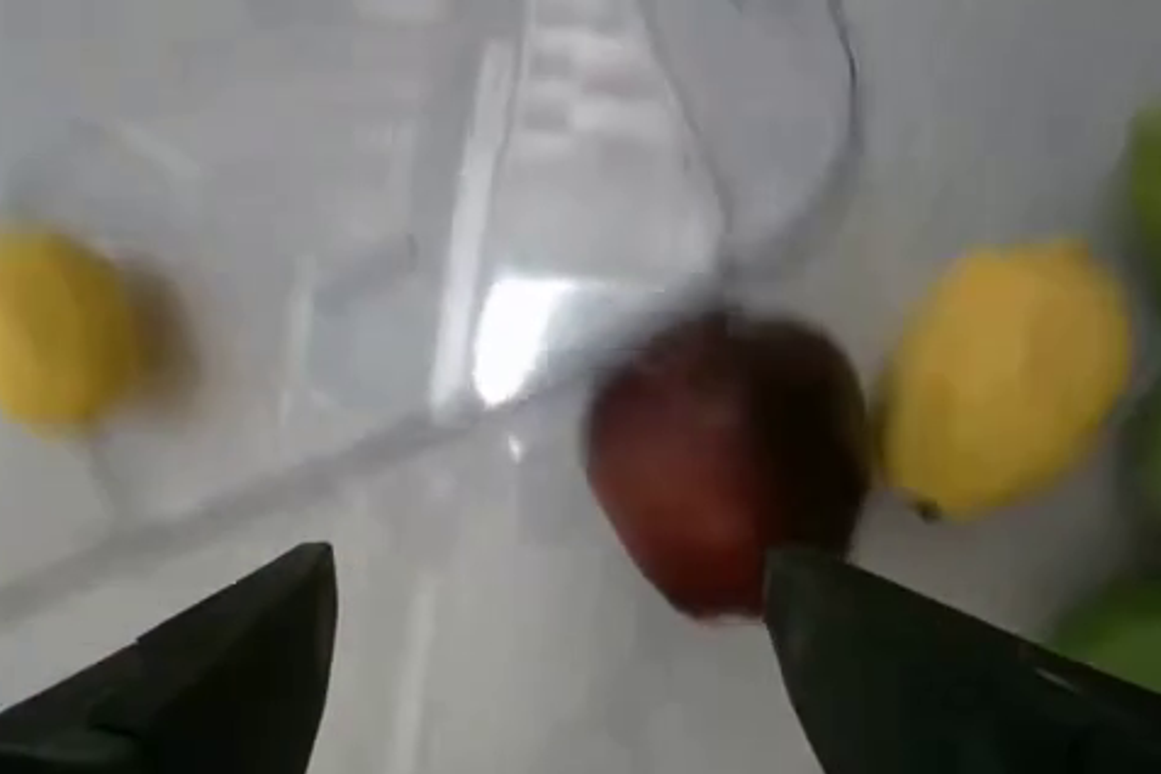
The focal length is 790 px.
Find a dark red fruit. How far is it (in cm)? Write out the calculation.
Position in the image: (726, 463)
Edge pixels: (621, 540), (853, 368)
Size in pixels = sqrt((853 - 621)^2 + (540 - 368)^2) = 289 px
True size: about 6.8 cm
Depth = focal length * true size / size in pixels = 790 * 6.8 / 289 = 18.6 cm
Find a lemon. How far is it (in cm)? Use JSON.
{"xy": [1008, 366], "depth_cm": 17.7}
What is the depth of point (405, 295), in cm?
25.5
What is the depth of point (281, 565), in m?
0.097
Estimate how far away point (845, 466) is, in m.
0.181
